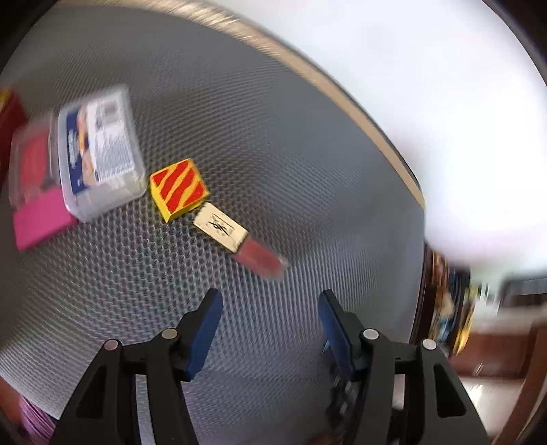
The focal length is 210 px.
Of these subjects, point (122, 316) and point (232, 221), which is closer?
point (122, 316)

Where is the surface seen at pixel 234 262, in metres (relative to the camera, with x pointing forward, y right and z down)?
(0.227, -0.042, 0.035)

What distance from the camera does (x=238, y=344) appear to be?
21.3 centimetres

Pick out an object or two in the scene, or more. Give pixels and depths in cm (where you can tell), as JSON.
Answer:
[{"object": "gold-and-pink box", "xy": [239, 241], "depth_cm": 23.0}, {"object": "pink box", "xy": [43, 219]}, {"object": "clear plastic box", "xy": [99, 151]}]

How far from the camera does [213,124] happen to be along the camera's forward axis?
23.0cm

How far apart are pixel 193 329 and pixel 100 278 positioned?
0.153 meters

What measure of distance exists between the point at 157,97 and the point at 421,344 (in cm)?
32.5

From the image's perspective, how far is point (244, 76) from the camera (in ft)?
0.859

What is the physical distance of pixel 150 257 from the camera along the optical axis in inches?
7.11

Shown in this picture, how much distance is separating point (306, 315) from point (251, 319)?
8.0 centimetres

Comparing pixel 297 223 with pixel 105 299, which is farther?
pixel 297 223

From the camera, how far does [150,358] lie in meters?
0.056

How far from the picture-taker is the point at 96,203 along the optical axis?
0.513 feet

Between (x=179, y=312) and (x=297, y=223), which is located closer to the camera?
(x=179, y=312)

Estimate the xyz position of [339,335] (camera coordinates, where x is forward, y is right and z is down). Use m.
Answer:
(0.080, 0.029, 0.046)

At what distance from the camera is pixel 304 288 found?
0.268m

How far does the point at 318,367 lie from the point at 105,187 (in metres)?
0.365

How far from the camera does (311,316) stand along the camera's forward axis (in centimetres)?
26.7
